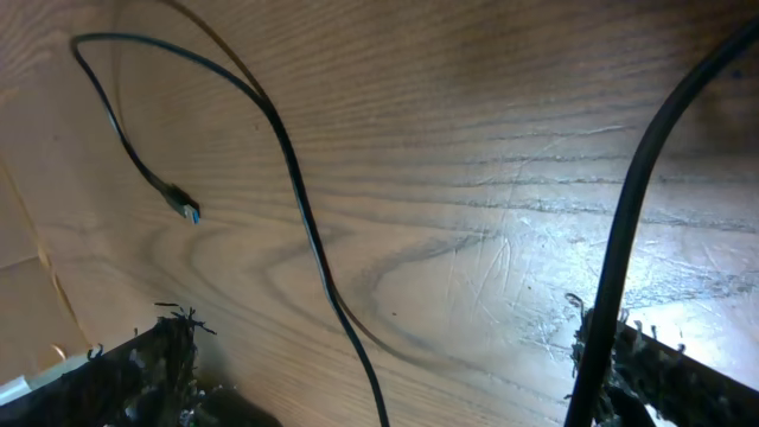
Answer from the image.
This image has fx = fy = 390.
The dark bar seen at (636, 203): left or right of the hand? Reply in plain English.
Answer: The dark bar seen at (636, 203) is positioned to the gripper's right.
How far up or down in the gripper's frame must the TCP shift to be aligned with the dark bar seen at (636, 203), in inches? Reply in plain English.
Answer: The up/down offset of the dark bar seen at (636, 203) from the tool axis, in the tool frame, is 0.8 in up.
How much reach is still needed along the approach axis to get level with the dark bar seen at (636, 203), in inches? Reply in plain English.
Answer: Counting only the direction the gripper points, the dark bar seen at (636, 203) is ahead of the jaw tips by 1.7 in.
